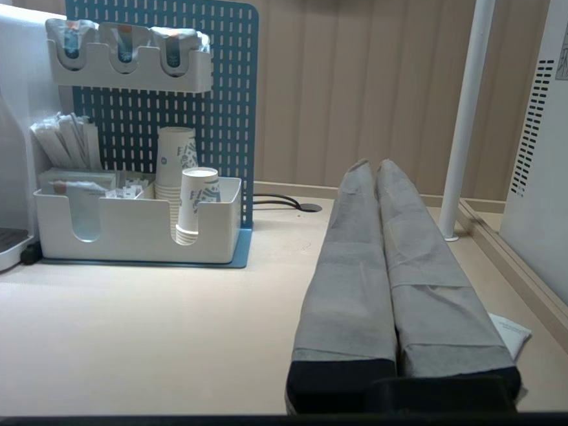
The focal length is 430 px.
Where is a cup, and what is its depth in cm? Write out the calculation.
Position in the image: (200, 180)
Opposite edges: (180, 198), (219, 201)
Apparent size = √((219 - 180)² + (201 - 198)²) = 39 px
Actual size ≈ 5.5 cm
Distance = focal length · actual size / apparent size = 430 · 5.5 / 39 = 60.6 cm
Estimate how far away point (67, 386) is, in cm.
40.2
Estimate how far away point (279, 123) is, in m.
0.986
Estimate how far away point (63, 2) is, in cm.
88.0
